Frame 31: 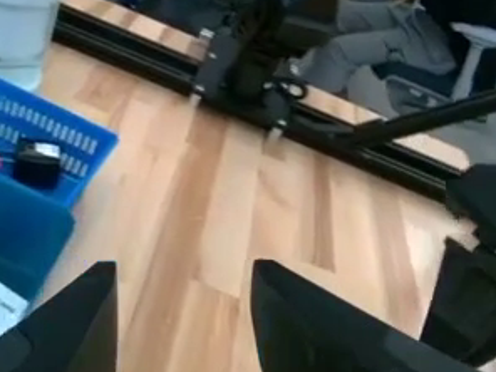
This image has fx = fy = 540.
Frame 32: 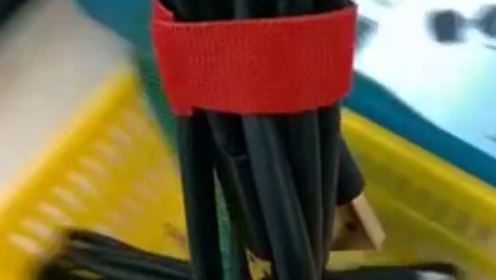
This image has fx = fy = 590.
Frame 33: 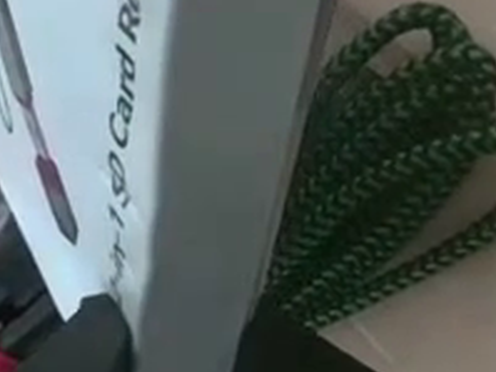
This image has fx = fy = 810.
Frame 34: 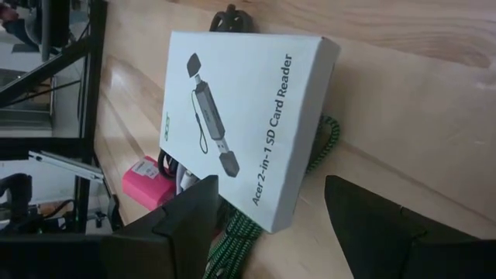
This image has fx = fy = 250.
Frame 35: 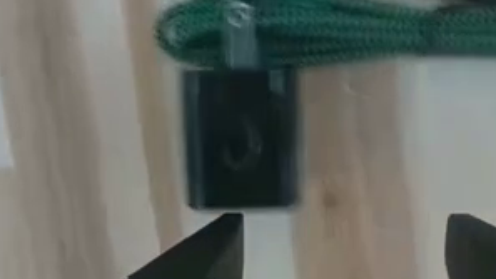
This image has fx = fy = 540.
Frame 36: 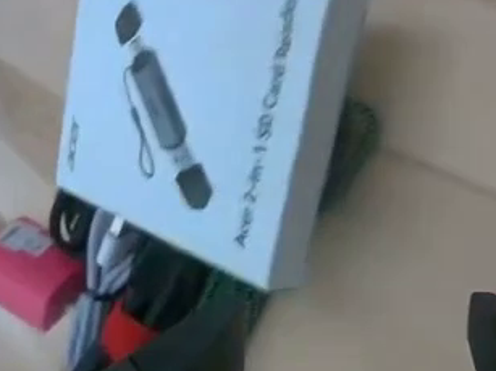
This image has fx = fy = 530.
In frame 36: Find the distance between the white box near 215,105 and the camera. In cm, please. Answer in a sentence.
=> Looking through the camera, the white box near 215,105 is about 15.4 cm away.
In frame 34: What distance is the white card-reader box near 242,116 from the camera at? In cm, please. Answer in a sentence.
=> From the lens, the white card-reader box near 242,116 is about 12.2 cm away.
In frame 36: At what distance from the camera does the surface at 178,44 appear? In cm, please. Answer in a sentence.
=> The z-distance from the camera to the surface at 178,44 is 16.5 cm.
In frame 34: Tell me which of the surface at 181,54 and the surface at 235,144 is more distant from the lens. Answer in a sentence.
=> Ranking the surface at 181,54 and the surface at 235,144 by depth, the farther comes out as the surface at 181,54.
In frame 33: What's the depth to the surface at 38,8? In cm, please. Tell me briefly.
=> The depth of the surface at 38,8 is 9.9 cm.
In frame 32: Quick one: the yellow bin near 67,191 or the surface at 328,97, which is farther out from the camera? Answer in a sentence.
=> Between the yellow bin near 67,191 and the surface at 328,97, the one that lies farther from the camera is the yellow bin near 67,191.
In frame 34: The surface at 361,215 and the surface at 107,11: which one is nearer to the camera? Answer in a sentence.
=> From the camera's viewpoint, the closer of the surface at 361,215 and the surface at 107,11 is the surface at 361,215.
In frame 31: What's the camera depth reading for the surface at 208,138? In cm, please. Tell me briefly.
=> The surface at 208,138 sits 63.0 cm from the camera.
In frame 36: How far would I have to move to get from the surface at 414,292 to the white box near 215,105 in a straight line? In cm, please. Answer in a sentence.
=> As the crow flies, the surface at 414,292 to the white box near 215,105 is 7.7 cm.
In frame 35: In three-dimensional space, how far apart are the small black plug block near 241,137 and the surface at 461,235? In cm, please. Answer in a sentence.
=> The vector from the small black plug block near 241,137 to the surface at 461,235 has a length of 6.4 cm.
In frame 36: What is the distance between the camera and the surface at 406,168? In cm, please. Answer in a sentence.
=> From where the picture was taken, the surface at 406,168 is about 14.7 cm away.
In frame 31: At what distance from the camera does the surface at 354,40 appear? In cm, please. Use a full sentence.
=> The camera's distance to the surface at 354,40 comes out to 243.2 cm.
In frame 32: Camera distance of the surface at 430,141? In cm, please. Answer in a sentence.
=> The estimated depth of the surface at 430,141 from the camera is 20.1 cm.
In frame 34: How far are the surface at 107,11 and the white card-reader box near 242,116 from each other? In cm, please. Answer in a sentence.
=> distance from the surface at 107,11 to the white card-reader box near 242,116 is roughly 47.7 cm
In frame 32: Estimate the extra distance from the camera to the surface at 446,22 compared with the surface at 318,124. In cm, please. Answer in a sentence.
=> Depth-wise, the surface at 446,22 exceeds the surface at 318,124 by 12.8 cm.
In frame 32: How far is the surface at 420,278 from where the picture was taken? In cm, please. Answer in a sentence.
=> The camera sees the surface at 420,278 at a depth of 17.1 cm.
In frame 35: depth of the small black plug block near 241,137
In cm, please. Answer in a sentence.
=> Looking through the camera, the small black plug block near 241,137 is about 14.2 cm away.
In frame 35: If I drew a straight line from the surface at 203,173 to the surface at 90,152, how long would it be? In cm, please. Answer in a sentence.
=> distance from the surface at 203,173 to the surface at 90,152 is roughly 5.3 cm
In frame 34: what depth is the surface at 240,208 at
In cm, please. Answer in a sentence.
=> The estimated depth of the surface at 240,208 from the camera is 12.5 cm.
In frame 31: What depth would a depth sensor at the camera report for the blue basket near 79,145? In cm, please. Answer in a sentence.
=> The blue basket near 79,145 has a depth from the camera of 45.9 cm.
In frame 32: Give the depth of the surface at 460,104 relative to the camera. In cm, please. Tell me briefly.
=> The surface at 460,104 sits 20.6 cm from the camera.
